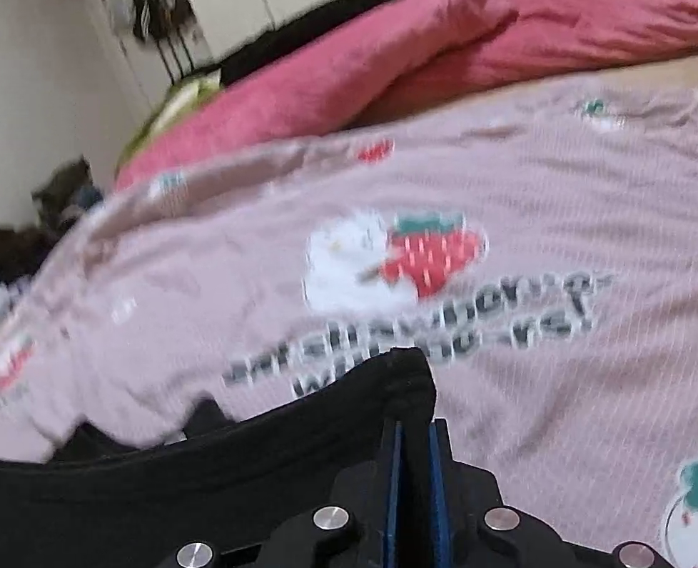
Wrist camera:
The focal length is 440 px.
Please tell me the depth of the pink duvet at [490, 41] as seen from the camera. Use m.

0.696 metres

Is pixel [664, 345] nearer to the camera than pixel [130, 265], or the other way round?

pixel [664, 345]

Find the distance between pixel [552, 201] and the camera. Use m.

0.315 metres

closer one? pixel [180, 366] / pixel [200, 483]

pixel [200, 483]

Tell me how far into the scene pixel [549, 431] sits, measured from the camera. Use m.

0.172 metres

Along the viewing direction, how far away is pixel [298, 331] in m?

0.307 metres

